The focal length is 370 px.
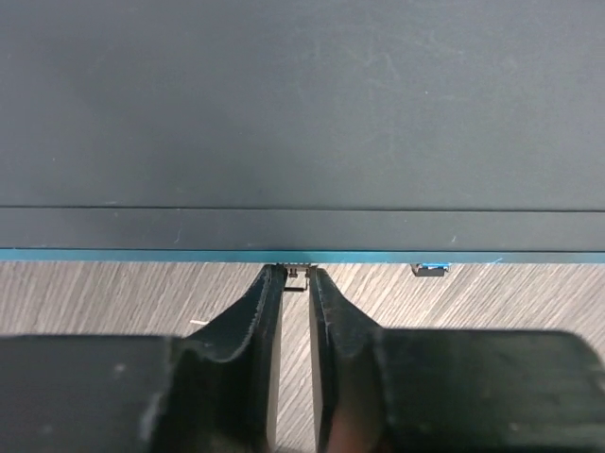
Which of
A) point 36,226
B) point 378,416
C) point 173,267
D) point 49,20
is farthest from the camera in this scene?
point 173,267

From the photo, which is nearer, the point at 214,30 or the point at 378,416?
the point at 378,416

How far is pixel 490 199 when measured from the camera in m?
0.127

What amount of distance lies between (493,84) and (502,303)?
12.3 centimetres

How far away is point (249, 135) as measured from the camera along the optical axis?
0.388 ft

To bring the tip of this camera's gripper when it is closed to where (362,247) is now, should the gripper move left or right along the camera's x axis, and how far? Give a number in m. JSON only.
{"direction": "right", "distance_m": 0.024}

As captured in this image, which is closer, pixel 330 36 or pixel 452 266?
pixel 330 36

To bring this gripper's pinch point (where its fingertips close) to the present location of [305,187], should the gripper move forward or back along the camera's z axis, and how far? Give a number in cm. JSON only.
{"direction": "back", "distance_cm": 2.5}

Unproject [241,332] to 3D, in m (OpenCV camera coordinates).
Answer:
(-0.014, 0.023, 0.082)

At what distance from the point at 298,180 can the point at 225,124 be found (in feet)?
0.096

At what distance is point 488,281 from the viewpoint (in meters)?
0.187

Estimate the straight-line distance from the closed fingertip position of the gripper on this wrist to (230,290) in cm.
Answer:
5.2

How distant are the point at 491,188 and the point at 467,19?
53 mm

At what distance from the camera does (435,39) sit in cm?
10.9

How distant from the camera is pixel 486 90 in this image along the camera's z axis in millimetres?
114

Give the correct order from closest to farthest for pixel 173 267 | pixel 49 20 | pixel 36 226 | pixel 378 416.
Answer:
pixel 378 416 → pixel 49 20 → pixel 36 226 → pixel 173 267

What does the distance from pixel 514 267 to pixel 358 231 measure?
0.340 feet

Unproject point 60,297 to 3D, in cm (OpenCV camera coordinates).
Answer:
(-12.3, 3.5, 18.7)

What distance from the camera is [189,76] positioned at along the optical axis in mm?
112

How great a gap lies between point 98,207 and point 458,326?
178 mm

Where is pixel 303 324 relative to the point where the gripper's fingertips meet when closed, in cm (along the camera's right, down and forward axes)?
(0.4, 3.2, 4.5)

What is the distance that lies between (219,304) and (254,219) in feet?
0.258

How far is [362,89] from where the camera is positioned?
0.374 ft

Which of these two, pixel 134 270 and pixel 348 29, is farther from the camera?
pixel 134 270

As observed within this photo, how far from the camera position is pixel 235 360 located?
4.3 cm

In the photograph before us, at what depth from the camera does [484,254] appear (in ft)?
0.439

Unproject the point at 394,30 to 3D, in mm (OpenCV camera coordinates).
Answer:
(27, -58, 108)
